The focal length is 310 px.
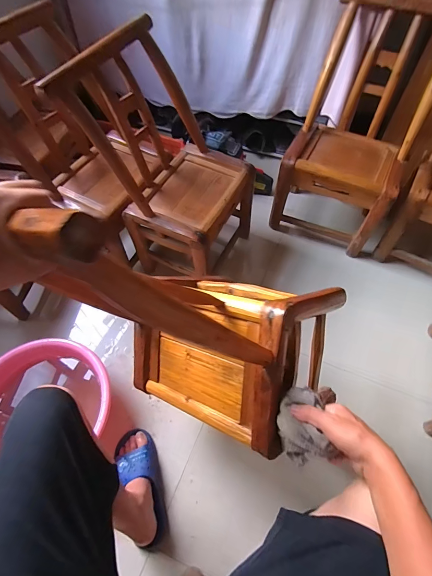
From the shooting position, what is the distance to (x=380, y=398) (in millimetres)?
978

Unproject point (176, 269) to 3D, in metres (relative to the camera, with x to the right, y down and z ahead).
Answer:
(-0.136, -0.064, 1.065)

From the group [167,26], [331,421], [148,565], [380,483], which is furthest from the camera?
[167,26]

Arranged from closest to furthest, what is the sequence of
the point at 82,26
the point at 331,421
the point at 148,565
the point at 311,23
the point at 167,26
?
the point at 331,421
the point at 148,565
the point at 311,23
the point at 167,26
the point at 82,26

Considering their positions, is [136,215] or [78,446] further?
[136,215]

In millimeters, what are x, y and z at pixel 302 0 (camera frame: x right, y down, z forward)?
(272, -901, 966)

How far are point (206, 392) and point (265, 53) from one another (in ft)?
3.908

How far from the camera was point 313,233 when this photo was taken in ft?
3.915

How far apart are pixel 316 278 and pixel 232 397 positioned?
0.731m

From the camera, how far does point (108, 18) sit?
47.50 inches

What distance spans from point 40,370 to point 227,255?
152.7cm

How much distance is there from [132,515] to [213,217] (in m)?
0.735

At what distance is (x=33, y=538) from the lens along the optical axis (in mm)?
380

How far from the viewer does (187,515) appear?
75.0 cm

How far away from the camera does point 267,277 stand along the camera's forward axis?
3.797 feet

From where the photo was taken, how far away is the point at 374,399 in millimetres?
990

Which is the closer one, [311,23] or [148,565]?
[148,565]

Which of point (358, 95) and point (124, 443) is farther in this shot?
point (358, 95)

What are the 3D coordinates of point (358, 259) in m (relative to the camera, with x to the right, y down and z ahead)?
(0.539, -0.109, 1.165)

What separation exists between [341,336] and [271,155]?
0.938 m

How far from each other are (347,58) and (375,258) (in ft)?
2.204

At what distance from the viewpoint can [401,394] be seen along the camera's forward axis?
0.928 metres

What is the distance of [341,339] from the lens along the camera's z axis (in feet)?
3.546
